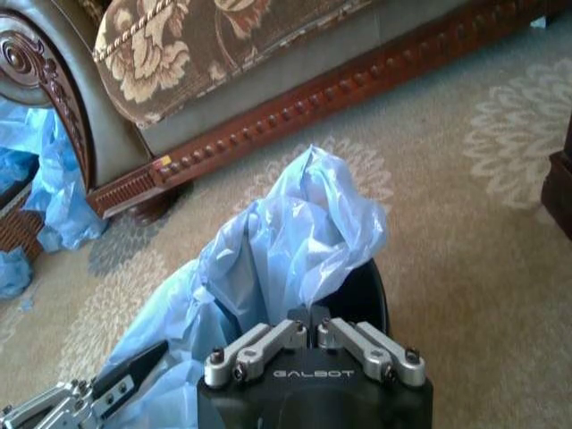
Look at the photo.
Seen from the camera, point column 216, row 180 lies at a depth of 98.3cm.
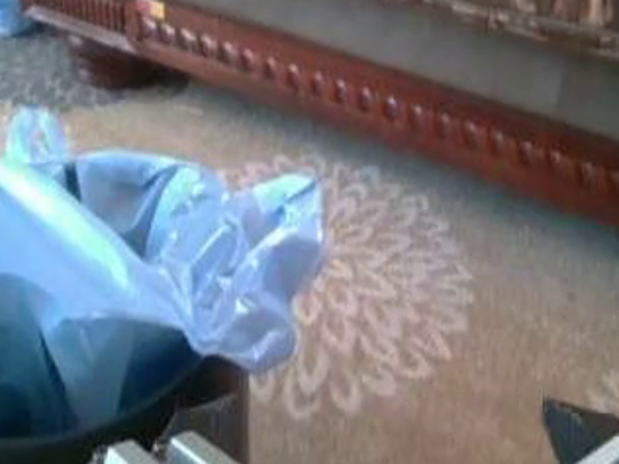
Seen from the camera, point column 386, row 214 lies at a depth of 96.3cm.
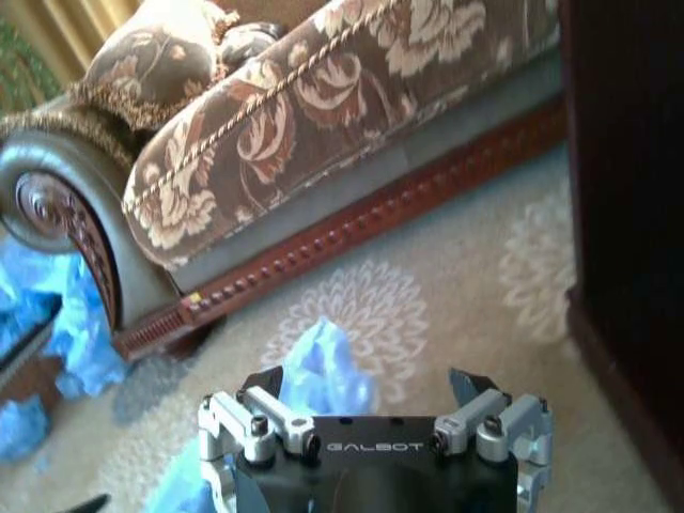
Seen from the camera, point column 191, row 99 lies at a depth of 88.2cm.
